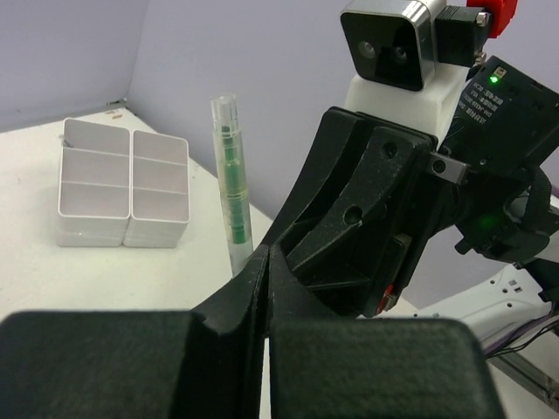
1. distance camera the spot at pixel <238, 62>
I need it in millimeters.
Around 727 mm.
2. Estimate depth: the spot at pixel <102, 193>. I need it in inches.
Approximately 20.2 in.
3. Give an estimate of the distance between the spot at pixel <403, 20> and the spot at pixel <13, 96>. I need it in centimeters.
That's roughly 76.0 cm.
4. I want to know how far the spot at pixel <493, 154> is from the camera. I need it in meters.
Roughly 0.202 m from the viewpoint.
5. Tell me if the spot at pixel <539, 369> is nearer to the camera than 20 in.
No.
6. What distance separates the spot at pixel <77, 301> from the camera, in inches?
Around 18.3 in.
